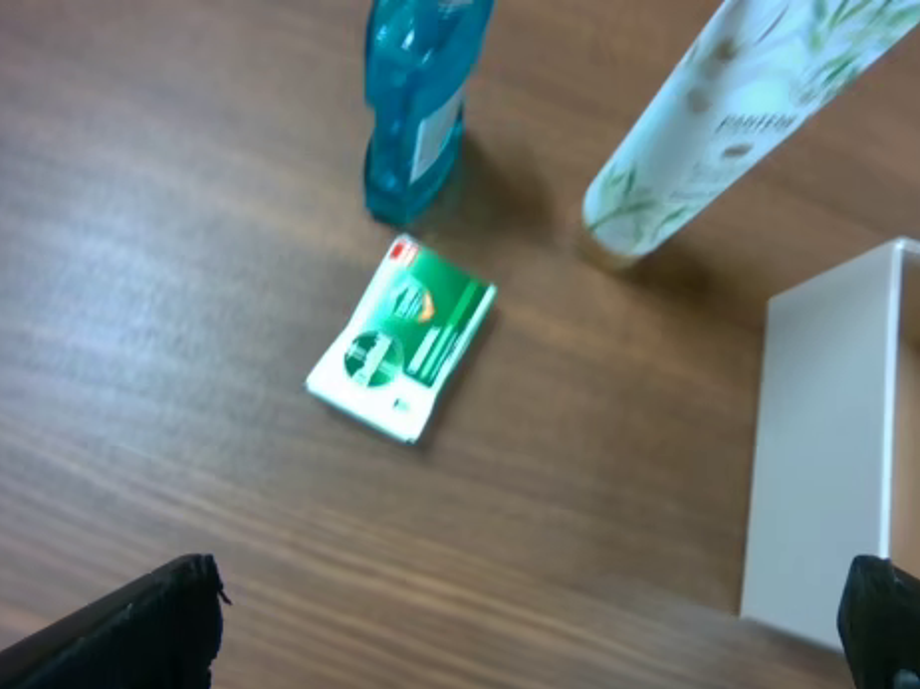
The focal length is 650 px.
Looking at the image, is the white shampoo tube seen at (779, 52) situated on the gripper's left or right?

right

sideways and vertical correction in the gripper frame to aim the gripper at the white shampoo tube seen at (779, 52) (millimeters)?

80 right, 70 up

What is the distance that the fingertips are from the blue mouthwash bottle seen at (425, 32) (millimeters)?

196

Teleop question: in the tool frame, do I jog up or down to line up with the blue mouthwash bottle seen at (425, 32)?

up

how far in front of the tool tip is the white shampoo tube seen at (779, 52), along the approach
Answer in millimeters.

161

